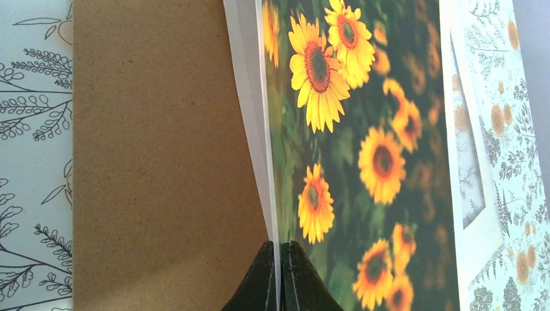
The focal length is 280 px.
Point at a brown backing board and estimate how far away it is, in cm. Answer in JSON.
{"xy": [170, 234], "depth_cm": 12.2}
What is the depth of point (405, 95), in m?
0.233
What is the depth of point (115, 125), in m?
0.113
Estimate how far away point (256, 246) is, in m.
0.145
